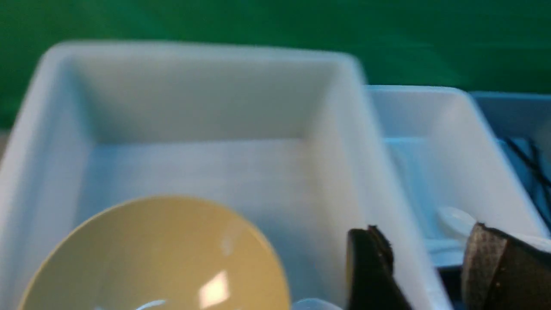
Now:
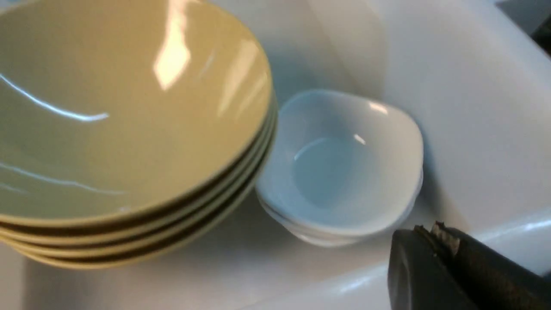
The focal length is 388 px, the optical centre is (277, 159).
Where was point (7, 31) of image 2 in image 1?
[83, 247]
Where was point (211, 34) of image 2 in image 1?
[241, 261]
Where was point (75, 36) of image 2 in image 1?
[133, 245]
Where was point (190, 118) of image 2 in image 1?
out of view
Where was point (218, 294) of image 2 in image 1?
out of view
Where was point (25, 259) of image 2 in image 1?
out of view
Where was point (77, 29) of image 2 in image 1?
[135, 240]
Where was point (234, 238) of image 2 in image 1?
out of view
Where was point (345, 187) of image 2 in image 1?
out of view
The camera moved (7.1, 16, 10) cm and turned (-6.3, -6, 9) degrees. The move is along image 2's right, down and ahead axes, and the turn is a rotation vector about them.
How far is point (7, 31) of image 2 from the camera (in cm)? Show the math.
In image 1: (83, 247)
Lens distortion: small
With the camera's turn undone = (83, 247) rotated by (6.3, 6, -9) degrees = (146, 225)
Parallax in y = 225 - 31 = 194 px
Pixels from centre = 225 - 159 = 66 px
Depth = (focal length · move down - pixels from centre · move ahead) / parallax = (388 · 16 - 66 · 10) / 194 = (6208 - 660) / 194 = 5548 / 194 = 28.6 cm
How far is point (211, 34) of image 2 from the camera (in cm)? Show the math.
In image 1: (241, 261)
Lens distortion: small
With the camera's turn undone = (241, 261) rotated by (6.3, 6, -9) degrees = (295, 218)
Parallax in y = 218 - 34 = 184 px
Pixels from centre = 218 - 159 = 59 px
Depth = (focal length · move down - pixels from centre · move ahead) / parallax = (388 · 16 - 59 · 10) / 184 = (6208 - 590) / 184 = 5618 / 184 = 30.5 cm
